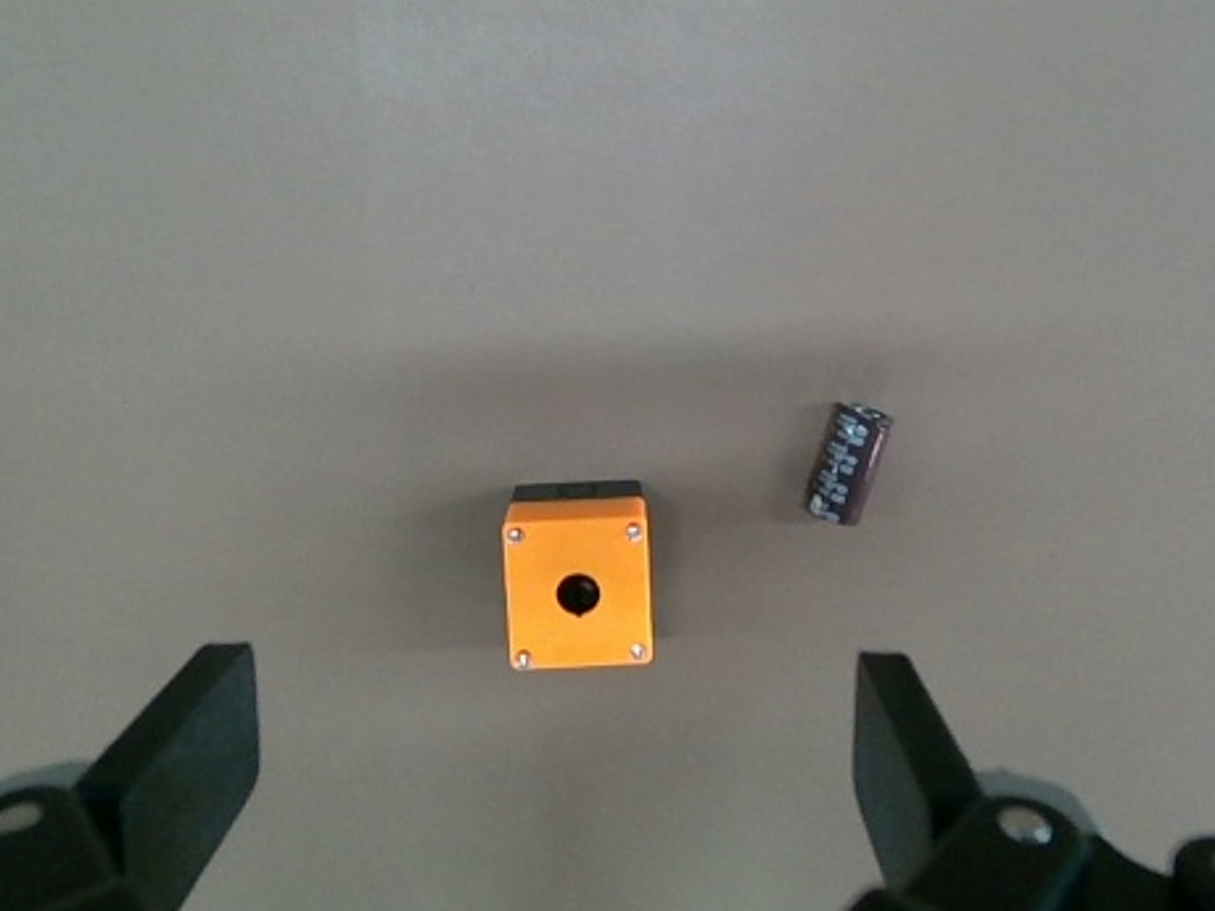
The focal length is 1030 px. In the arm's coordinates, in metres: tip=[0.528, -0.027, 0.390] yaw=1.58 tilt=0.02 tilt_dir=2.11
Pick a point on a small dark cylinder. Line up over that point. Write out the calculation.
Small dark cylinder: pixel (851, 460)
Where the gripper would land: (592, 339)
Gap right in the picture ≈ 0.136 m
Gap up in the picture ≈ -0.064 m
Picture right, in the arm's axes = (cos(yaw), sin(yaw)) = (cos(1.58), sin(1.58)) = (-0.009, 1.000)
Picture up, in the arm's axes = (-sin(yaw), cos(yaw)) = (-1.000, -0.009)
Move = gap right · picture right + gap up · picture up = 0.136 · (-0.009, 1.000) + (-0.064) · (-1.000, -0.009) = (0.063, 0.137) m
Target = tip + move = (0.528, -0.027) + (0.063, 0.137) = (0.591, 0.110) m
Distance to move = √(0.063² + 0.137²) = 0.151 m
Lined up already (within 0.02 m)? 0.151 ≥ 0.02, so no
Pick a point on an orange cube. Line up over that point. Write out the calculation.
Orange cube: pixel (577, 582)
Where the gripper would land: (592, 339)
Gap right in the picture ≈ -0.009 m
Gap up in the picture ≈ -0.118 m
Picture right, in the arm's axes = (cos(yaw), sin(yaw)) = (cos(1.58), sin(1.58)) = (-0.009, 1.000)
Picture up, in the arm's axes = (-sin(yaw), cos(yaw)) = (-1.000, -0.009)
Move = gap right · picture right + gap up · picture up = -0.009 · (-0.009, 1.000) + (-0.118) · (-1.000, -0.009) = (0.118, -0.008) m
Target = tip + move = (0.528, -0.027) + (0.118, -0.008) = (0.646, -0.035) m
Distance to move = √(0.118² + (-0.008)²) = 0.118 m
Lined up already (within 0.02 m)? 0.118 ≥ 0.02, so no
